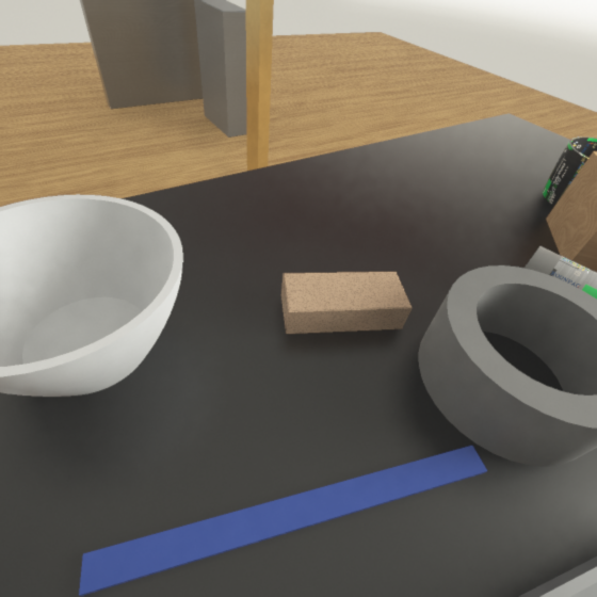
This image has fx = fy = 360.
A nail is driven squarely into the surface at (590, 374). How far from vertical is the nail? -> 90 deg.
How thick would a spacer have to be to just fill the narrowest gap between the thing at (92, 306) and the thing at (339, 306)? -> 0.067 meters.
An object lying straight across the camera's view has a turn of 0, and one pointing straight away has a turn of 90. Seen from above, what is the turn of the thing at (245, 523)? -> 16 deg.
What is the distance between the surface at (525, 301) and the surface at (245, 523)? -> 0.209 meters.
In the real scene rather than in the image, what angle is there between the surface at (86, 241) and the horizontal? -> 68 deg.
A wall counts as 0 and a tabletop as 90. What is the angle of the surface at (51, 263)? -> 25 deg.
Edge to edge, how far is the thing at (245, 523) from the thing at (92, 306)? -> 0.067 meters.
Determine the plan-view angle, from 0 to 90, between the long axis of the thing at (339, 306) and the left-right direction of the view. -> 7 deg.
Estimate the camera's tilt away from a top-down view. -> 44 deg.
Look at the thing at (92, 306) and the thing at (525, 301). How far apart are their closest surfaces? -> 0.143 meters.
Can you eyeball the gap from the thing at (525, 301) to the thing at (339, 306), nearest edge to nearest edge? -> 0.015 meters.
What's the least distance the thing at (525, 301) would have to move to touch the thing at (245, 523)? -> 0.005 meters.
